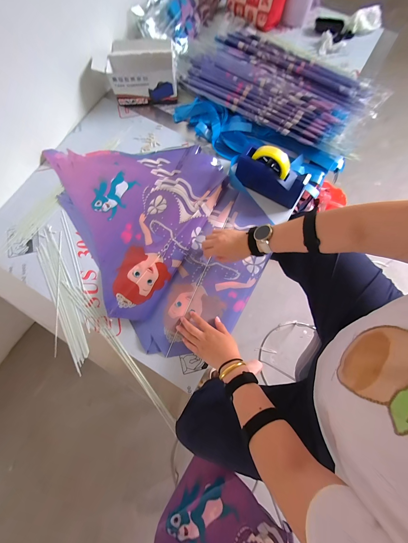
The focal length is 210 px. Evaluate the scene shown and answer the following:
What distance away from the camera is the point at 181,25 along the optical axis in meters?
0.80

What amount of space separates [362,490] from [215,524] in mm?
489

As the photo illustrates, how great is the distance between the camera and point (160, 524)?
479 mm

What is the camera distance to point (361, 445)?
207mm

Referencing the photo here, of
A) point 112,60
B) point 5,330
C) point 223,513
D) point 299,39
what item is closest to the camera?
point 223,513

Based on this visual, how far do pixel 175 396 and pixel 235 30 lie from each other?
4.097 feet

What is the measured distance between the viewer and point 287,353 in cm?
101.6

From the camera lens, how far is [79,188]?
684 millimetres

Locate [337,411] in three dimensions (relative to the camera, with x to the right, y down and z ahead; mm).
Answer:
(159, 167, 250)

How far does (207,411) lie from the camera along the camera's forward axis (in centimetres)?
49.6

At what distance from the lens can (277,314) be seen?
1.00m

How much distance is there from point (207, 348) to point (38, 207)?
683mm

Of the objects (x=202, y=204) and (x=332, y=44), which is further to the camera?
(x=332, y=44)

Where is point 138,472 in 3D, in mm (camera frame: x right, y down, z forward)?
(-280, 861, 901)

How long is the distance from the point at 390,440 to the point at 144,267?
0.54 m

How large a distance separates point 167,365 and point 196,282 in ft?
0.75

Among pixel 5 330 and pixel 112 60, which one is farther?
pixel 5 330

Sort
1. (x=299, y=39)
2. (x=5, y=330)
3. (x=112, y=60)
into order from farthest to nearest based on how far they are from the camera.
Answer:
(x=5, y=330) > (x=299, y=39) > (x=112, y=60)

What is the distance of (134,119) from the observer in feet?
2.48

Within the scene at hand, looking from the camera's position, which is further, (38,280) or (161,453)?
(161,453)

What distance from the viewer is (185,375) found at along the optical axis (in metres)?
0.53

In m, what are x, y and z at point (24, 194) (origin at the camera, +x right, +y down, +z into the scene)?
(-0.585, -0.251, 0.687)

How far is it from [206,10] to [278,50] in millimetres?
379
